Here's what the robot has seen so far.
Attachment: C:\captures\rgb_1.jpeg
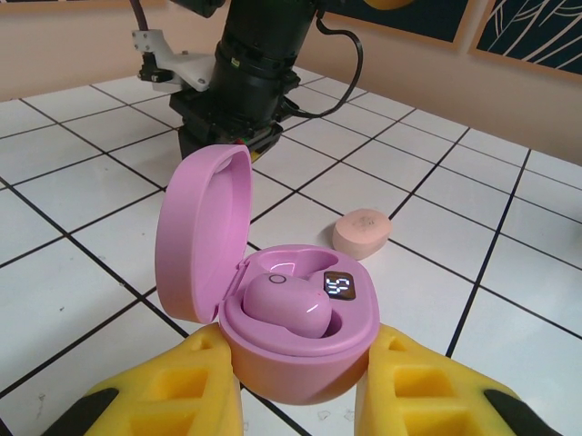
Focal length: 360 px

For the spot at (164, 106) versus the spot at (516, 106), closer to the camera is the spot at (164, 106).
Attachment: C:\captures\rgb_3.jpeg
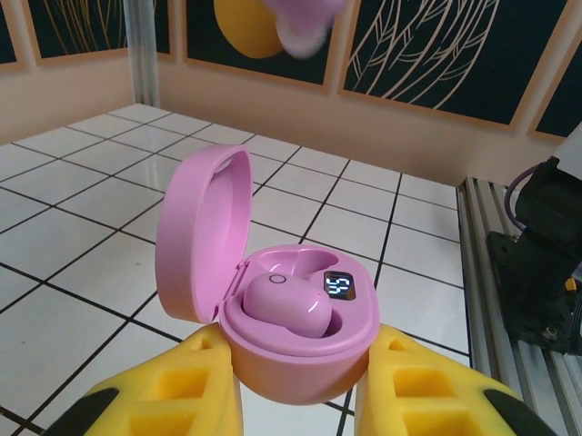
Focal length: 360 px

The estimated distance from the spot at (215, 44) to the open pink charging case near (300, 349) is 79.1 centimetres.
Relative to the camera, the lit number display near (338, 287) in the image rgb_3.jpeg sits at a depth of 9.8 centimetres.
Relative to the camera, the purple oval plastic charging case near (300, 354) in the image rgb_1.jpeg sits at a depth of 7.2 centimetres.
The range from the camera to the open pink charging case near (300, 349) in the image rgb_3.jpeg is 7.3 centimetres.
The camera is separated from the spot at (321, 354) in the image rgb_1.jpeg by 7.3 centimetres.
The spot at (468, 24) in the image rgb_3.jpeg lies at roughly 58.7 centimetres from the camera.
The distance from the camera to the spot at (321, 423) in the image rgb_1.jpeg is 21.1 centimetres.
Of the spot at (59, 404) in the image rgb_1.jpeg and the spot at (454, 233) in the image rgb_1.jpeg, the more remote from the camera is the spot at (454, 233) in the image rgb_1.jpeg.
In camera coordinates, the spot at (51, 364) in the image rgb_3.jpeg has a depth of 27.6 centimetres.
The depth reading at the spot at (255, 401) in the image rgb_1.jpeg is 21.7 centimetres.
